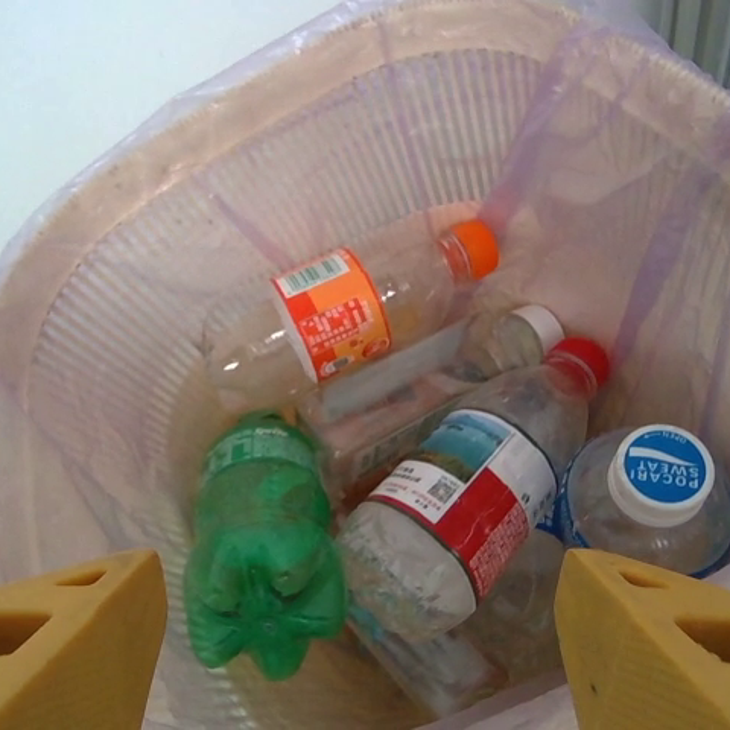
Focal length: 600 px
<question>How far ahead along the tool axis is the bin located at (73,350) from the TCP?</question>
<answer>15.4 centimetres more.</answer>
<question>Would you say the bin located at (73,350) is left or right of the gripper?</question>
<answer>From what I can see, left.</answer>
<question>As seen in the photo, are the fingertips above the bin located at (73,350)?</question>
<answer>No.</answer>
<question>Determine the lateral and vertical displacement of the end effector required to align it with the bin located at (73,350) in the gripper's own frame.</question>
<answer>Move the gripper 12.1 centimetres left and 3.5 centimetres down.</answer>
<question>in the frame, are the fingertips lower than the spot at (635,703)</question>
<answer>No.</answer>
